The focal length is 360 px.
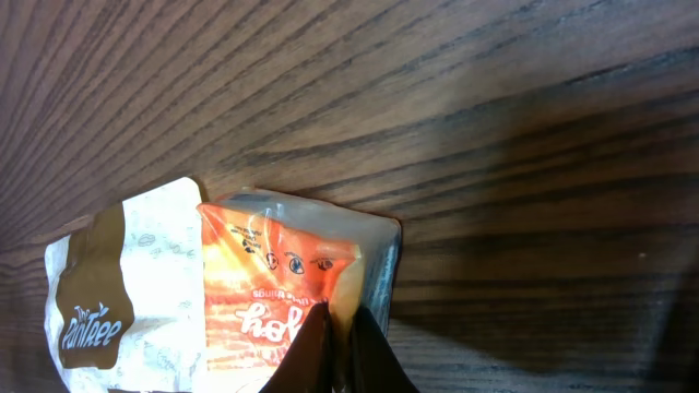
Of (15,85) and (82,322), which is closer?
(82,322)

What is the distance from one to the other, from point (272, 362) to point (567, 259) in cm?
8.8

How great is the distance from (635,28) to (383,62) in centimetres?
5.0

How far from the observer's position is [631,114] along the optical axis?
0.220 feet

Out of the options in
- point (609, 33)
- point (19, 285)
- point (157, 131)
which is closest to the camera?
point (609, 33)

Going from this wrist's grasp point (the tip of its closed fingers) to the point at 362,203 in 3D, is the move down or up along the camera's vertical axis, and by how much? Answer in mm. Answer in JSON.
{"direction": "up", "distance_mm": 32}

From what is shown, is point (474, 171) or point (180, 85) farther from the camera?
point (180, 85)

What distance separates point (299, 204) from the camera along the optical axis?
10.5 centimetres

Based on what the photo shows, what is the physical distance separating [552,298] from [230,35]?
0.115m

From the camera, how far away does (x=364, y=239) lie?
91 millimetres

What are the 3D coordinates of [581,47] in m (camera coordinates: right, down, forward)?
(0.046, -0.029, 0.069)

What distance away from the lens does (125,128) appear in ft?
0.487

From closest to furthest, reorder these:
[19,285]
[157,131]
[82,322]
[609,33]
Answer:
1. [609,33]
2. [157,131]
3. [82,322]
4. [19,285]

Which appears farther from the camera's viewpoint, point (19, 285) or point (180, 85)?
point (19, 285)

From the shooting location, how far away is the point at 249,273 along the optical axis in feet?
0.360

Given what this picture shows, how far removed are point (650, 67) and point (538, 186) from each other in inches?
1.12

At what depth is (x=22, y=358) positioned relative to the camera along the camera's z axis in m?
0.275

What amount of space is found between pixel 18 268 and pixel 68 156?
0.129 meters

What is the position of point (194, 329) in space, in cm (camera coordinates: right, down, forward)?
(-5.4, 4.8, 12.6)

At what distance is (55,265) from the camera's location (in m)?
0.201

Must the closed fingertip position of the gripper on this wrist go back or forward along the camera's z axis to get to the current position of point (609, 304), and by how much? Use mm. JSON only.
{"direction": "back", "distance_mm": 20}

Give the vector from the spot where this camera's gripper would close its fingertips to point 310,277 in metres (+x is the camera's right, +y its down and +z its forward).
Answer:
(-0.010, -0.012, 0.002)

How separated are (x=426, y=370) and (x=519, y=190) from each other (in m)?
0.057

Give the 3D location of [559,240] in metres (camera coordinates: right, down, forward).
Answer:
(0.047, 0.010, 0.077)

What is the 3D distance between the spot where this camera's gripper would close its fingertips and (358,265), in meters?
0.019

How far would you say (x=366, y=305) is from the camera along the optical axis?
0.091 meters

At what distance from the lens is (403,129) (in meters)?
0.090
